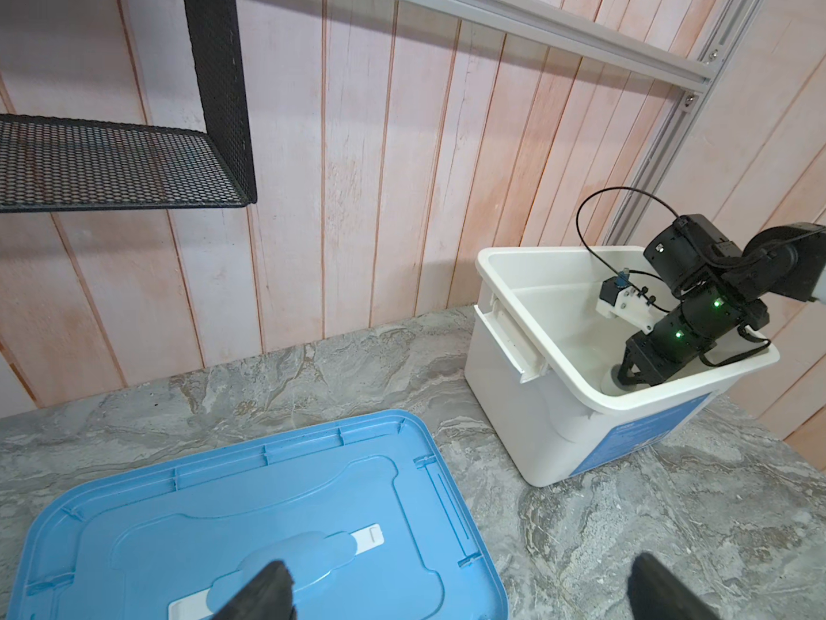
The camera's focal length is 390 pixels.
- Coming at the blue lid from the side nearest the gripper: is that from the right or left in the image?
= right
- To get the white bin at (x=545, y=347) more centred, should the arm rotate the camera a bit left?
= no
- Which half of the photo would you search to find the part of the white bin at (x=545, y=347), left or right?
= right
